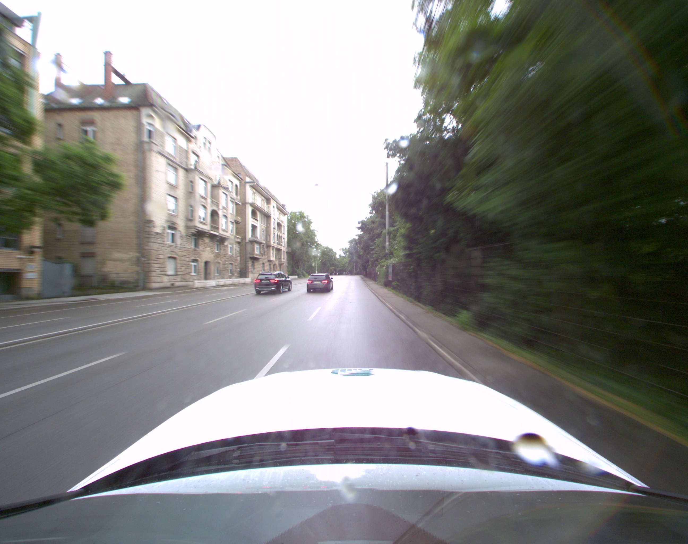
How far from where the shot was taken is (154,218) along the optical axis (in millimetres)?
25888

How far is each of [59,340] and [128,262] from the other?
24.7 metres

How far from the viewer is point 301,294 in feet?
61.1

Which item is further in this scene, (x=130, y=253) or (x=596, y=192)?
(x=130, y=253)

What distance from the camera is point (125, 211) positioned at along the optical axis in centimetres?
2543

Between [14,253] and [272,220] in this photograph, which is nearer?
[14,253]

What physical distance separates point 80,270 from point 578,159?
1454 inches

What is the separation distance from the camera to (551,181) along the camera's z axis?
2.36m

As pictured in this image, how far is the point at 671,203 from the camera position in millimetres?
2121

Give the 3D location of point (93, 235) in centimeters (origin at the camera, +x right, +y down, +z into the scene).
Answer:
(-2546, -347, 2570)

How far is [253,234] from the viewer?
53.2m

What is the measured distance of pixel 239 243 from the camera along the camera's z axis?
159 feet

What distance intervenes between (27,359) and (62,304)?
1490 centimetres

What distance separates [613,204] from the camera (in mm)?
2345

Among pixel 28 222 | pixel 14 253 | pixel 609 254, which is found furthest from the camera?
pixel 14 253

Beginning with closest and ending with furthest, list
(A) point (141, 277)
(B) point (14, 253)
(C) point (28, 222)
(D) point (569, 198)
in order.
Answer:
(D) point (569, 198)
(C) point (28, 222)
(B) point (14, 253)
(A) point (141, 277)

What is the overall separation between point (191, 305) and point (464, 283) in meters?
11.8

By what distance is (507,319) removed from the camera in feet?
19.8

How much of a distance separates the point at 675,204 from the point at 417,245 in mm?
7326

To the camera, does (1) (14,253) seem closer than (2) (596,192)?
No

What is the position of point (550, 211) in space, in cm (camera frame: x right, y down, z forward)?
(223, -65, 285)

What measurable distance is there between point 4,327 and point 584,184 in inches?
555

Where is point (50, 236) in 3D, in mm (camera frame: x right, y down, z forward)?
(-29776, -3392, 25650)
